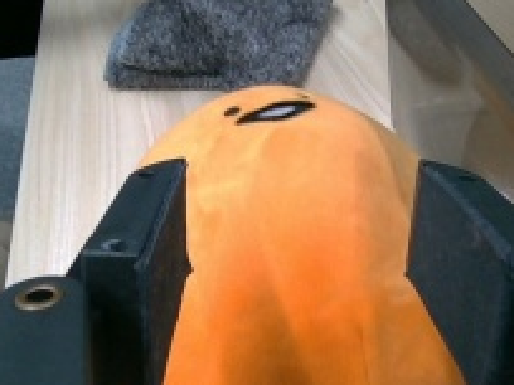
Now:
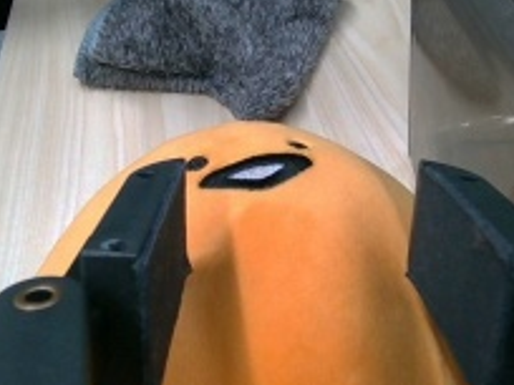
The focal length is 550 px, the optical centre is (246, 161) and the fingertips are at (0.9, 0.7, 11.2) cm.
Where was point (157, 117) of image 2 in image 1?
[179, 109]
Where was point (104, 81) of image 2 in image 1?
[131, 82]
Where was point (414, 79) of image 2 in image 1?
[392, 67]
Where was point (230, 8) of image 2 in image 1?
[237, 16]
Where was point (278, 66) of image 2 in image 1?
[280, 60]
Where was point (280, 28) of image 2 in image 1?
[280, 31]
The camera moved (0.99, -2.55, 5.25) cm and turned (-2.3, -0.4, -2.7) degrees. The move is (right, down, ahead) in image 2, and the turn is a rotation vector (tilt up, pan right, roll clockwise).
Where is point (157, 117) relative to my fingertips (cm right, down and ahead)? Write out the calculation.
Match in image 1: (179, 109)
Lens distortion: small
Corrected for the turn = (179, 109) rotated by (2.3, 0.4, 2.7) degrees = (186, 84)
Shift in y = 84 - 117 = -33 px
Pixels from centre = 84 - 161 = -77 px
Depth = (focal length * move down - pixels from centre * move ahead) / shift = (550 * (-2.55) - (-77) * 5.25) / (-33) = (-1402.5 - (-404.25)) / (-33) = -998.25 / (-33) = 30.2 cm
Right of the camera = (x - centre x) * depth / focal length = (157 - 246) * 30.2 / 550 = -4.9 cm
Down from the camera = (y - centre y) * depth / focal length = (117 - 161) * 30.2 / 550 = -2.4 cm
From the fingertips = (right, down, depth) - fingertips = (-4.9, -2.4, 30.2) - (0.9, 0.7, 11.2) = (-5.8, -3.1, 19.0) cm
Between the fingers? no
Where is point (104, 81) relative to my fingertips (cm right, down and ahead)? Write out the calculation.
Match in image 1: (131, 82)
Lens distortion: small
Corrected for the turn = (131, 82) rotated by (2.3, 0.4, 2.7) degrees = (139, 54)
Shift in x = 139 - 104 = 35 px
Pixels from centre = 139 - 246 = -107 px
Depth = (focal length * move right - pixels from centre * move ahead) / shift = (550 * 0.99 - (-107) * 5.25) / 35 = (544.5 - (-561.75)) / 35 = 1106.25 / 35 = 31.6 cm
Right of the camera = (x - centre x) * depth / focal length = (104 - 246) * 31.6 / 550 = -8.2 cm
Down from the camera = (y - centre y) * depth / focal length = (81 - 161) * 31.6 / 550 = -4.6 cm
From the fingertips = (right, down, depth) - fingertips = (-8.2, -4.6, 31.6) - (0.9, 0.7, 11.2) = (-9.1, -5.3, 20.4) cm
Between the fingers? no
